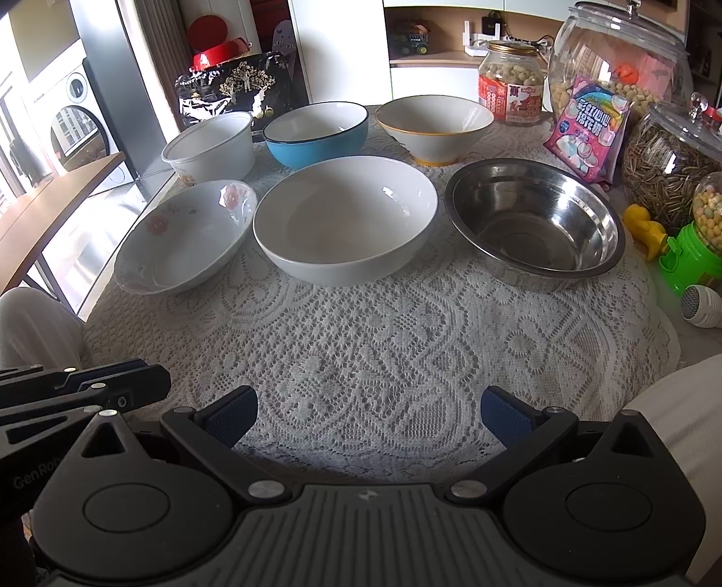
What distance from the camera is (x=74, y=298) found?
103.2 cm

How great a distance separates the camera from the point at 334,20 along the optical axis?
1.32m

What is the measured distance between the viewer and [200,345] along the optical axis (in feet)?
0.93

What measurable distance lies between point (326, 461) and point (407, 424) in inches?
2.34

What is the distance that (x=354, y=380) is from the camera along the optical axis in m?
0.24

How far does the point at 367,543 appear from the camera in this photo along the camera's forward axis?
4.2cm

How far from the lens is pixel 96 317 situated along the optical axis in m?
0.32

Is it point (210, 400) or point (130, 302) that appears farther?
point (130, 302)

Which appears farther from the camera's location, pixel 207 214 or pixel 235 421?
pixel 207 214

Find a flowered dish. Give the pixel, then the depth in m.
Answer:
(183, 236), 0.385 m

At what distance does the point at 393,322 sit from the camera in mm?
275

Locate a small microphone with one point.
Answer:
(703,307)

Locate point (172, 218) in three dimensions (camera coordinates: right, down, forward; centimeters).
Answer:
(-24.3, -9.8, 38.9)

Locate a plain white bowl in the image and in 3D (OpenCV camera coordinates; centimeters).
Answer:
[344, 216], at (-1.8, -8.3, 36.4)

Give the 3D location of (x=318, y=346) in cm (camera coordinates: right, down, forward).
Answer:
(-3.4, 4.2, 26.9)

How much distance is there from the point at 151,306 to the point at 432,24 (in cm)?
203.3

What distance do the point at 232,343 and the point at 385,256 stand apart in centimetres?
15.0

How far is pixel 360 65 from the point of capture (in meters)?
1.49

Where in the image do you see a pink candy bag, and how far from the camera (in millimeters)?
[589, 130], 356 millimeters

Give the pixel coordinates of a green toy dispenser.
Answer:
(700,240)

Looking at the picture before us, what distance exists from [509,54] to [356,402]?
565 mm

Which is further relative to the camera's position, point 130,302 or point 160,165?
point 160,165

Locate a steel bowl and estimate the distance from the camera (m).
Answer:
(533,216), 0.334 m
